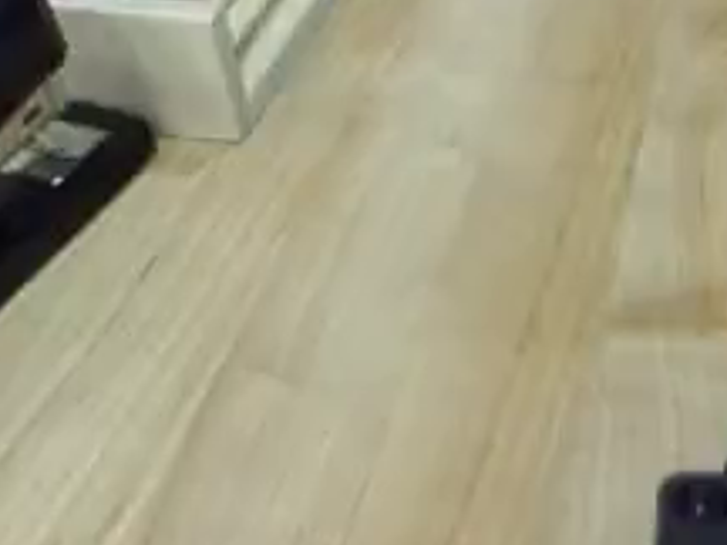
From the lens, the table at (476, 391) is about 0.301 m away.
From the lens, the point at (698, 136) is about 0.368 m away.
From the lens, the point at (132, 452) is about 0.302 m away.
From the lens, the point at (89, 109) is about 0.390 m away.
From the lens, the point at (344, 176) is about 0.373 m away.
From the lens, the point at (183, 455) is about 0.299 m away.
